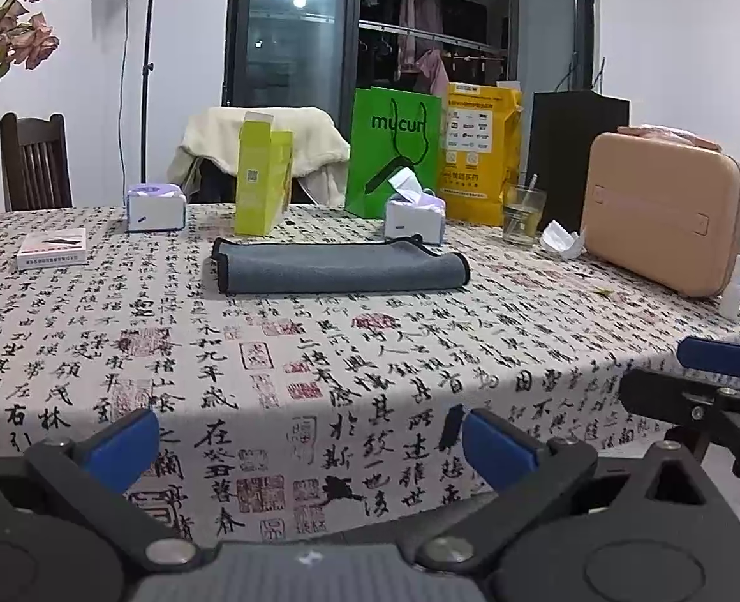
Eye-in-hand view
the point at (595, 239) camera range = 815 mm
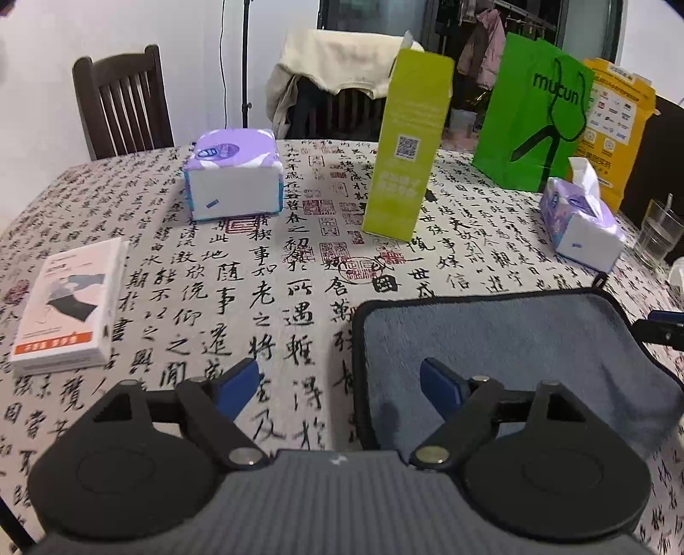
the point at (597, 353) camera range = 207 mm
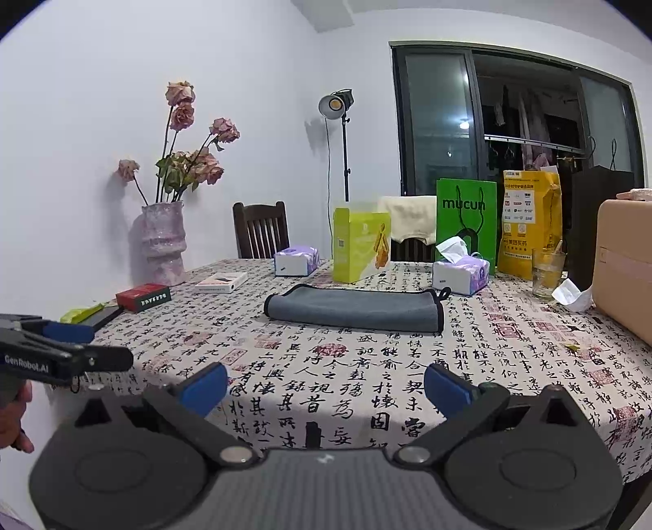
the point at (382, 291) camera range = 631 mm
